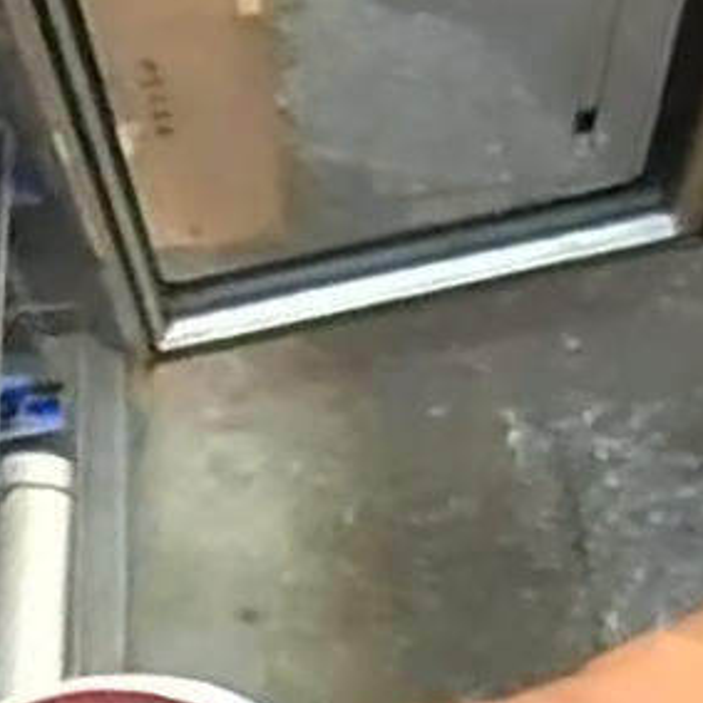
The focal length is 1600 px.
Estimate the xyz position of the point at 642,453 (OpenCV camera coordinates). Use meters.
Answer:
(0.278, 0.096, 1.564)

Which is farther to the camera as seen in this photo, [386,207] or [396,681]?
[386,207]

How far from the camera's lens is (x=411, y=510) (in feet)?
5.088

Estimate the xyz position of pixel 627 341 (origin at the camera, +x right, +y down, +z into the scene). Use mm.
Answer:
(274, -11, 1612)

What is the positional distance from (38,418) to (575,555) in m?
0.513

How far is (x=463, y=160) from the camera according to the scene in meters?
1.720

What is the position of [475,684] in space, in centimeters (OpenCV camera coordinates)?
(11.3, 30.4, 151.4)

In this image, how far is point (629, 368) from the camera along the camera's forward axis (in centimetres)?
160.2

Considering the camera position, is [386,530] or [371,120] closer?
[386,530]

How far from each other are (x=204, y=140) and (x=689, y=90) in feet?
1.729

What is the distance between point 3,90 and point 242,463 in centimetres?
56.9

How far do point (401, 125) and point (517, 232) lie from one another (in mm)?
316

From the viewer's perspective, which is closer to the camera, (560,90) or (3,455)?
(3,455)

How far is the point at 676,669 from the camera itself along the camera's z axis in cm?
44.7

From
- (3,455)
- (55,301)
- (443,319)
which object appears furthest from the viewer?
(443,319)

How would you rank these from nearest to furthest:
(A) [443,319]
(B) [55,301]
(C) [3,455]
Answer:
1. (C) [3,455]
2. (B) [55,301]
3. (A) [443,319]

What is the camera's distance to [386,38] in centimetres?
174.6

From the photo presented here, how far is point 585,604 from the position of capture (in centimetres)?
150.0

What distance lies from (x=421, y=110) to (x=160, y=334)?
0.454 metres

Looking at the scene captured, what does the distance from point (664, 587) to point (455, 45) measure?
0.624 meters

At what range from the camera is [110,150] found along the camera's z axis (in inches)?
47.15

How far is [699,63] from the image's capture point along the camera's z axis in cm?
140.3

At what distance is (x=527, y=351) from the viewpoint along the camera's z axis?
159.4 centimetres
